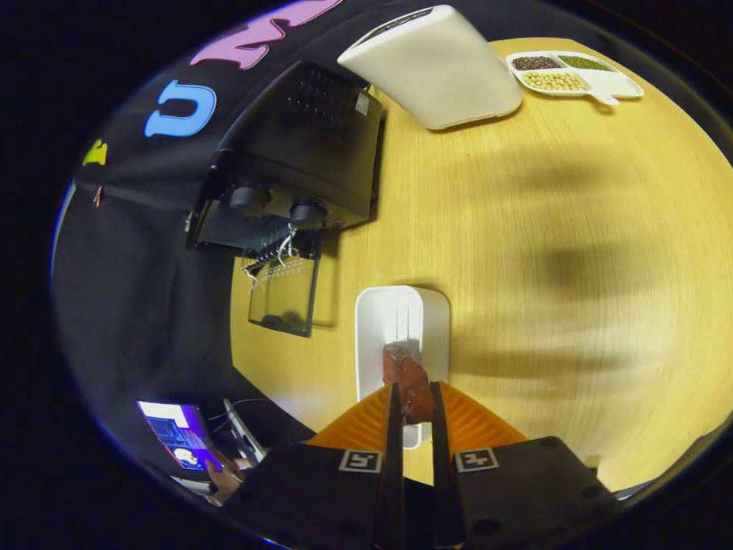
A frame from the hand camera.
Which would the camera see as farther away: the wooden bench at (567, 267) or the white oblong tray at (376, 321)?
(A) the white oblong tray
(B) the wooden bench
A
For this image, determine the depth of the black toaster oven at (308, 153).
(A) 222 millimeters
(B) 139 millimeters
A
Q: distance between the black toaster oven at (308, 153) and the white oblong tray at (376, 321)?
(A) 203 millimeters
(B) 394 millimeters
A
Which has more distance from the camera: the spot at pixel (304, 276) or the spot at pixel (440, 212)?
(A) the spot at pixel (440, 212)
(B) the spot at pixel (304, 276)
B
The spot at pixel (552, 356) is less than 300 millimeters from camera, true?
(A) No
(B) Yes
B
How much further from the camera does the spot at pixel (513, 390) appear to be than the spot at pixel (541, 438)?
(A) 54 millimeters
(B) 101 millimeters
B
